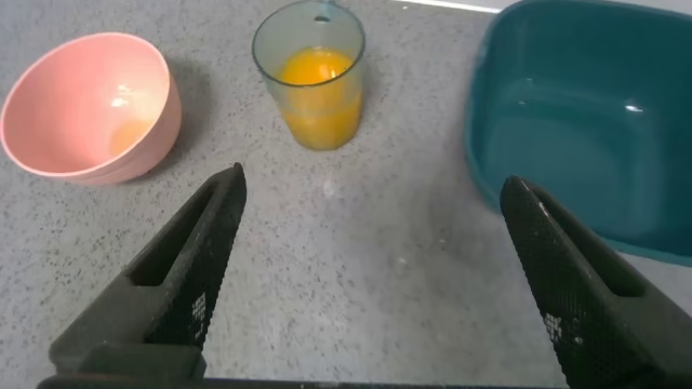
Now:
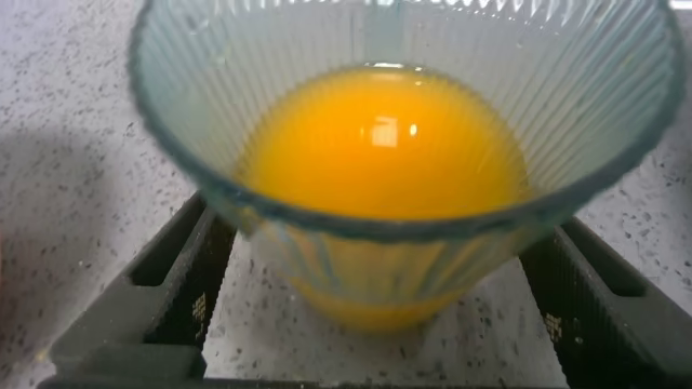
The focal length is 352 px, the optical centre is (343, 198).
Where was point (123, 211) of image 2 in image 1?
[219, 100]
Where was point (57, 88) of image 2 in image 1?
[180, 37]
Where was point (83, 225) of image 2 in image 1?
[202, 104]
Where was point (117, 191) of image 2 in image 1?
[215, 91]
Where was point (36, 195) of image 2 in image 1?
[179, 90]
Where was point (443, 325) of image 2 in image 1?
[345, 151]
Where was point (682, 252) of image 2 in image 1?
[451, 133]
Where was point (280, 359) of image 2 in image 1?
[282, 157]
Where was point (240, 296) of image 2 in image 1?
[268, 135]
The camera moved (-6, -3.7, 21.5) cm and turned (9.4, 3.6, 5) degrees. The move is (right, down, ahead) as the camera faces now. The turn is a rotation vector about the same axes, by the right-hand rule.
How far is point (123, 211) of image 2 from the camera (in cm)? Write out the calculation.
Same point in image 1: (219, 100)
Lens distortion: small
With the camera's turn undone = (219, 100) rotated by (-9.4, -3.6, -5) degrees = (192, 170)
Parallax in x = 192 − 123 = 69 px
Pixels from centre = 192 − 343 = -151 px
Depth = (focal length × move right − pixels from centre × move ahead) / parallax = (352 × (-6) − (-151) × 21.5) / 69 = (-2112 − (-3246.5)) / 69 = 1134.5 / 69 = 16.4 cm
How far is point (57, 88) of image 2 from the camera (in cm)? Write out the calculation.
Same point in image 1: (180, 37)
Lens distortion: small
With the camera's turn undone = (180, 37) rotated by (-9.4, -3.6, -5) degrees = (152, 114)
Parallax in x = 152 − 57 = 95 px
Pixels from centre = 152 − 343 = -191 px
Depth = (focal length × move right − pixels from centre × move ahead) / parallax = (352 × (-6) − (-191) × 21.5) / 95 = (-2112 − (-4106.5)) / 95 = 1994.5 / 95 = 21.0 cm
